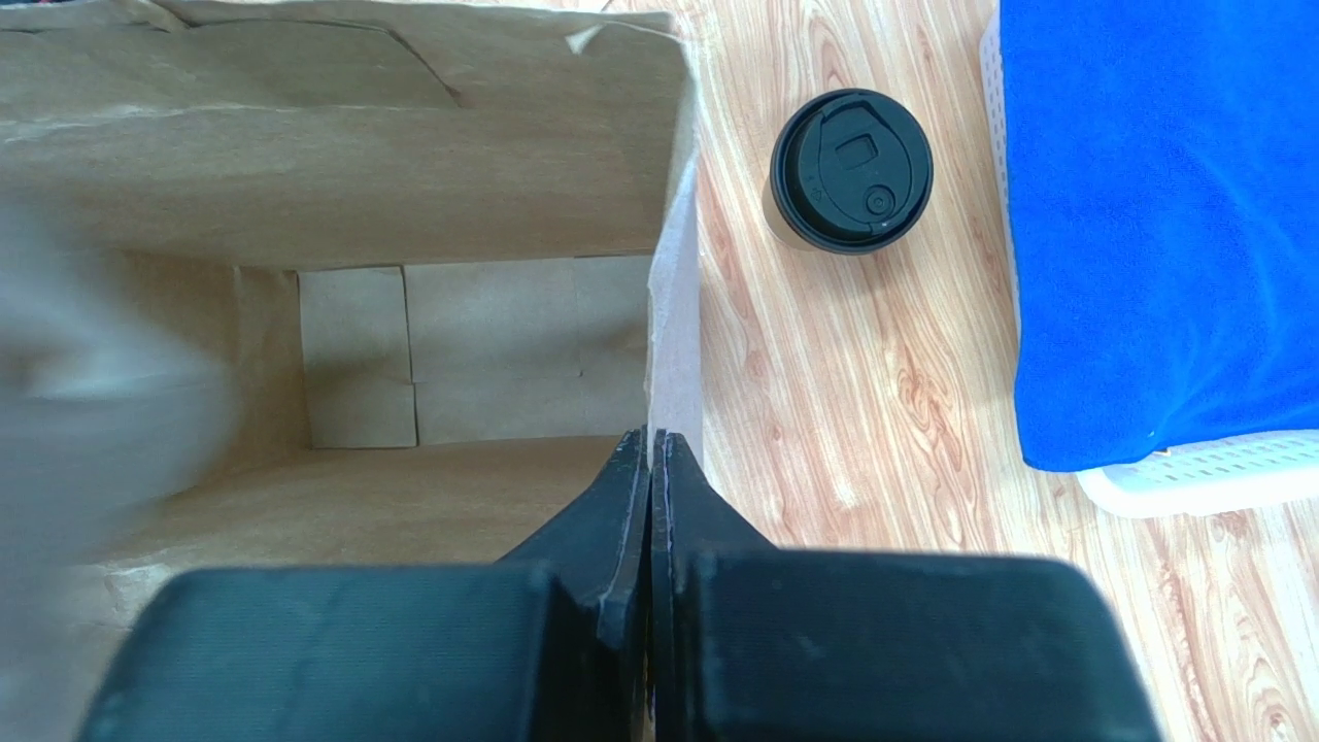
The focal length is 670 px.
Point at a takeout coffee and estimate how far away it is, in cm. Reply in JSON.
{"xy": [853, 171], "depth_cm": 35.1}
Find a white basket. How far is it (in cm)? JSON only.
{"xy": [1192, 471], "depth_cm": 38.3}
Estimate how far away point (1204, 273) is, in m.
0.338
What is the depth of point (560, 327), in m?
0.425
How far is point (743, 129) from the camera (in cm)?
44.9
